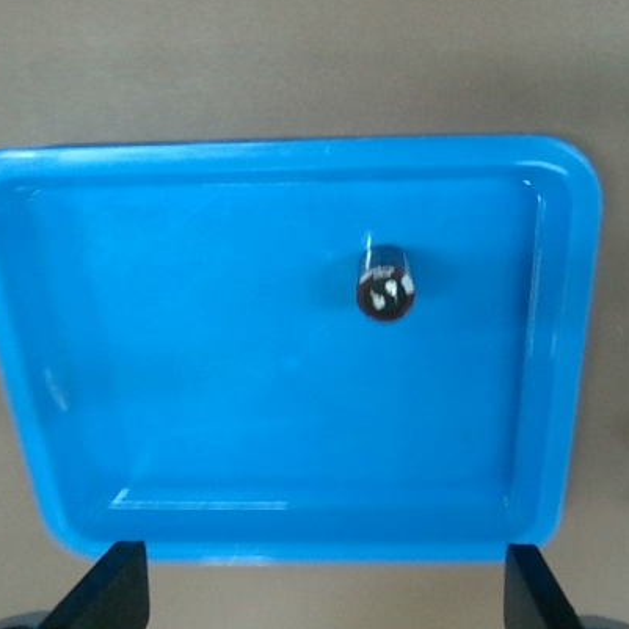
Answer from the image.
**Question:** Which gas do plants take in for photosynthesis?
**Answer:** Carbon dioxide

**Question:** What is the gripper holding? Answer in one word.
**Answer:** Nothing

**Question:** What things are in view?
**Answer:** A blue tray, a small dark cylindrical object, a brownish-grey surface and two black gripper fingers are in view.

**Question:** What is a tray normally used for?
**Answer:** A tray is normally used for holding or carrying items.

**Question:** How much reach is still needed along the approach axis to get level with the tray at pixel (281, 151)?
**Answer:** 147 millimetres

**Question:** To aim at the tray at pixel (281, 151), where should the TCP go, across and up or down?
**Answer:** Left by 31 millimetres; up by 146 millimetres

